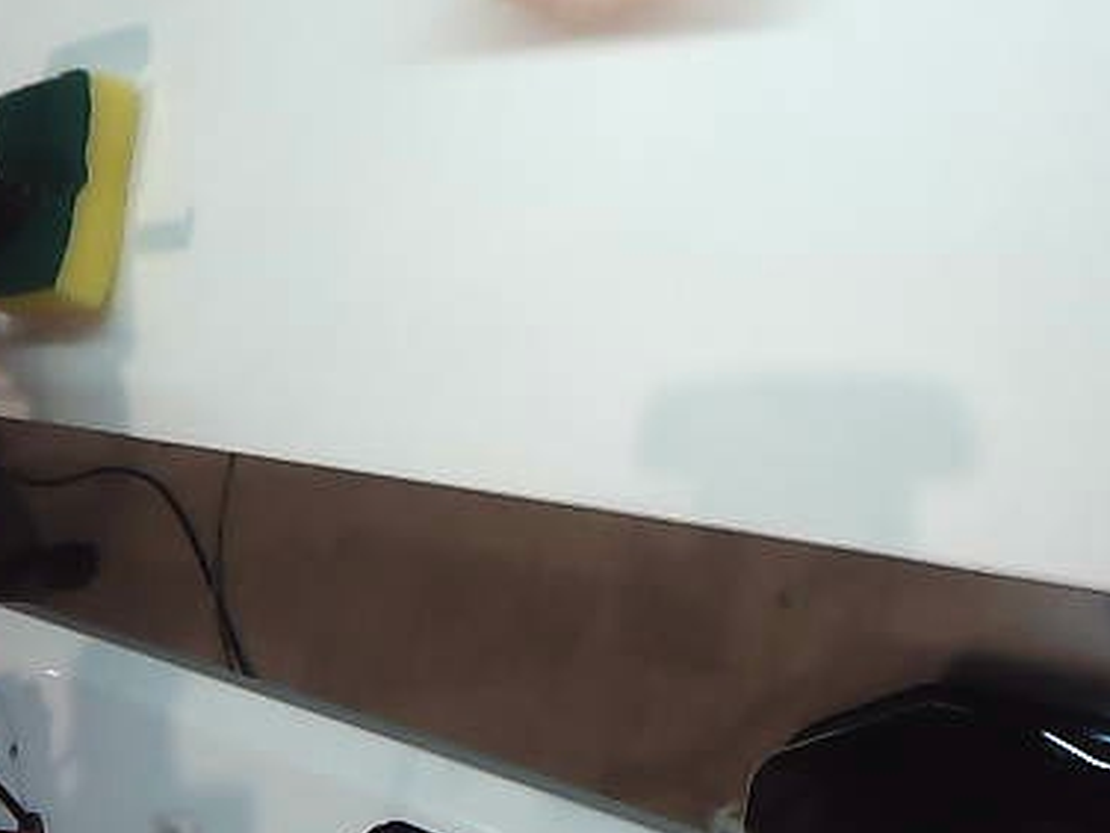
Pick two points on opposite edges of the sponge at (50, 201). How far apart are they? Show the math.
Real span ≈ 10.8 cm
Opposite edges: (32, 314), (72, 72)
Span in the image = sqrt((72 - 32)^2 + (314 - 72)^2) = 245 px
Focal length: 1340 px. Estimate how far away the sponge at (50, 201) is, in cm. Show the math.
Depth = focal length * real span / span in the image = 1340 * 10.8 / 245 = 59.1 cm
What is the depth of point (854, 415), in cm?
36.7
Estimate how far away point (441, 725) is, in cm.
145.9
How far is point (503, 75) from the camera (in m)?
0.473
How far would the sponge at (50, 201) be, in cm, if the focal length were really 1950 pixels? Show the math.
Depth = focal length * real span / span in the image = 1950 * 10.8 / 245 = 86.0 cm
